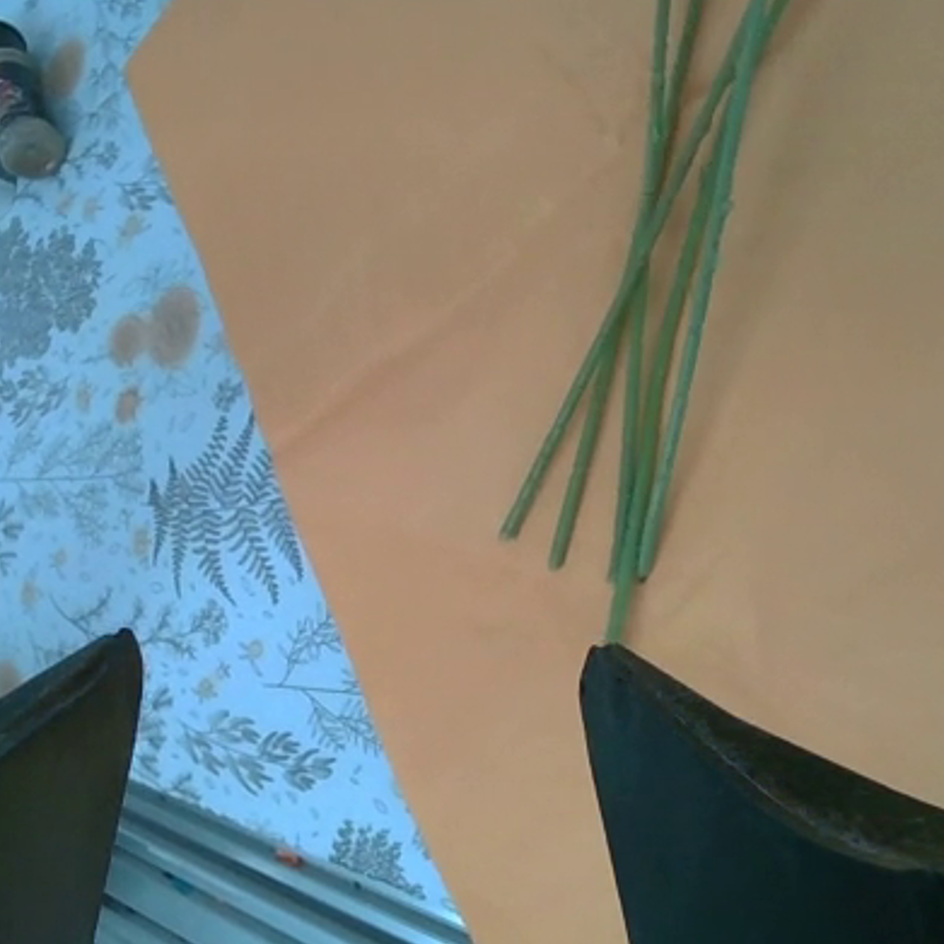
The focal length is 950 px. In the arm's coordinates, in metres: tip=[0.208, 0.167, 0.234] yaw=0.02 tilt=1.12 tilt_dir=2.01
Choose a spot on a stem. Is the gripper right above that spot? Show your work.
Stem: at (759, 13)
Where the gripper would land: (783, 647)
Error right in the image ~ 0.003 m
Error up in the image ~ 0.220 m
Image right, in the arm's axes = (cos(yaw), sin(yaw)) = (cos(0.02), sin(0.02)) = (1.000, 0.020)
Image up, in the arm's axes = (-sin(yaw), cos(yaw)) = (-0.020, 1.000)
Move = error right * image right + error up * image up = 0.003 * (1.000, 0.020) + 0.220 * (-0.020, 1.000) = (-0.001, 0.220) m
Goal = tip + move = (0.208, 0.167) + (-0.001, 0.220) = (0.207, 0.387) m
Distance to move = sqrt((-0.001)**2 + 0.220**2) = 0.220 m
Lined up (within 0.02 m)? 0.220 >= 0.02, so no
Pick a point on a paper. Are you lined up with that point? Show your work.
Paper: at (399, 146)
Where the gripper would land: (783, 647)
Error right in the image ~ -0.157 m
Error up in the image ~ 0.225 m
Image right, in the arm's axes = (cos(yaw), sin(yaw)) = (cos(0.02), sin(0.02)) = (1.000, 0.020)
Image up, in the arm's axes = (-sin(yaw), cos(yaw)) = (-0.020, 1.000)
Move = error right * image right + error up * image up = -0.157 * (1.000, 0.020) + 0.225 * (-0.020, 1.000) = (-0.162, 0.222) m
Goal = tip + move = (0.208, 0.167) + (-0.162, 0.222) = (0.046, 0.389) m
Distance to move = sqrt((-0.162)**2 + 0.222**2) = 0.275 m
Lined up (within 0.02 m)? 0.275 >= 0.02, so no
